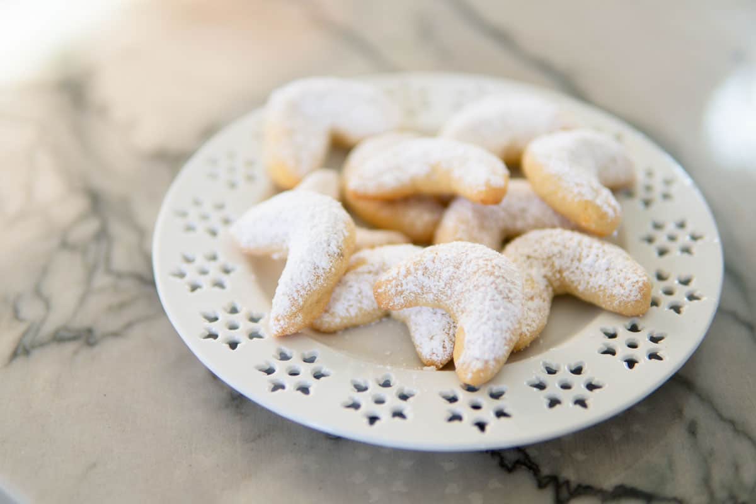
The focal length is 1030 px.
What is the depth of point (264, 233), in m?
0.39
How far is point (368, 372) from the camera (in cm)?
35.0
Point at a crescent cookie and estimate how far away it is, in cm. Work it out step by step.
Location: (430, 171)
Endpoints: (350, 174), (507, 171)
Size in the image = sqrt((507 - 350)**2 + (174 - 171)**2) = 157 px
Actual size ~ 6.2 cm
Depth = focal length * actual size / size in the image = 1030 * 6.2 / 157 = 40.7 cm
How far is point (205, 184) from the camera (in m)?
0.42
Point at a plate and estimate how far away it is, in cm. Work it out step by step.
Location: (384, 349)
Endpoints: (162, 295), (715, 309)
Size in the image = sqrt((715 - 162)**2 + (309 - 295)**2) = 553 px
Actual size ~ 19.5 cm
Depth = focal length * actual size / size in the image = 1030 * 19.5 / 553 = 36.3 cm
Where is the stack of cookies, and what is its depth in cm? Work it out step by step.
Location: (439, 216)
Endpoints: (249, 210), (642, 268)
Size in the image = sqrt((642 - 249)**2 + (268 - 210)**2) = 397 px
Actual size ~ 15.1 cm
Depth = focal length * actual size / size in the image = 1030 * 15.1 / 397 = 39.2 cm
